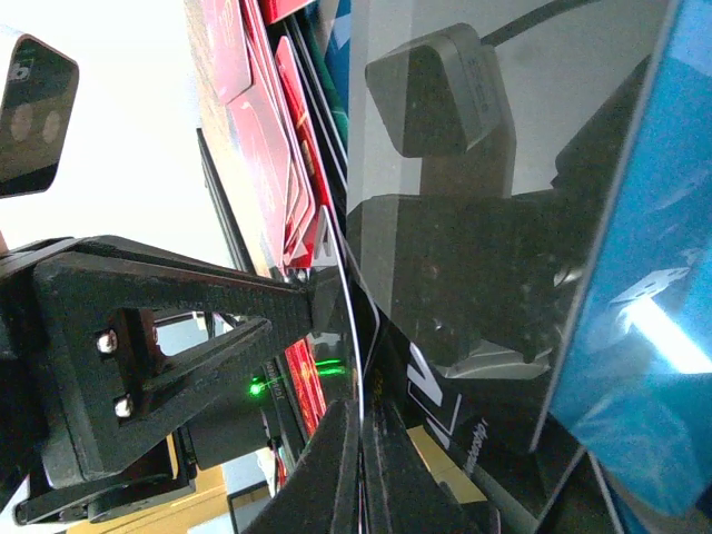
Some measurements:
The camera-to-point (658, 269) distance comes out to 35 mm.
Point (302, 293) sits 147 mm from the camera.
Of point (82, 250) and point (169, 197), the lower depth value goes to point (82, 250).
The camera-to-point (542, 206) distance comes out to 44 mm.
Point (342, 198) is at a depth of 97 mm.
